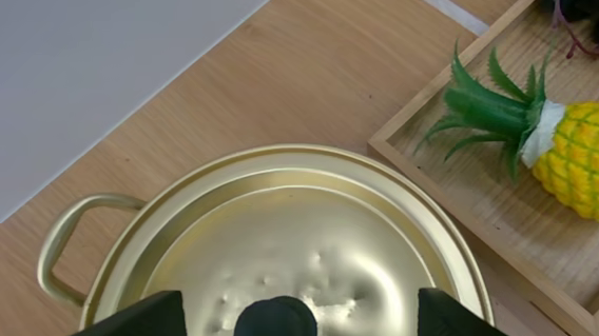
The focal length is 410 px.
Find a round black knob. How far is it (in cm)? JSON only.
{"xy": [275, 330], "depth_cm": 14.1}
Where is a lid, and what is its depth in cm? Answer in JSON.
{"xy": [314, 226], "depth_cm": 18.2}
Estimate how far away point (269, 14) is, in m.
0.314
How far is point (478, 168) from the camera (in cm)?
25.3
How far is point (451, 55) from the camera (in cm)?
29.1
